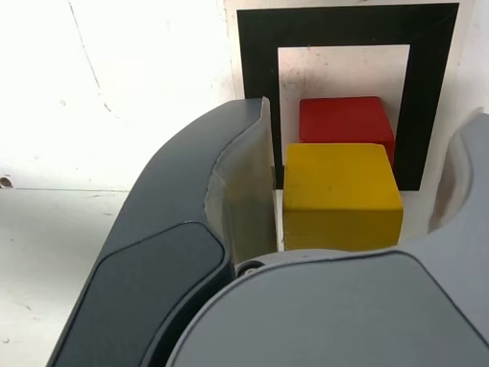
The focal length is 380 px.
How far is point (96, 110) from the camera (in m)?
0.207
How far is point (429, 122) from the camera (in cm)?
19.4
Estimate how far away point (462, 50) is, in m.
0.173
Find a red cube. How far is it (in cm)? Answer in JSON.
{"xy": [356, 119], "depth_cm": 17.3}
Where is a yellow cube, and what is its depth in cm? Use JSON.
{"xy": [341, 198], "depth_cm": 12.9}
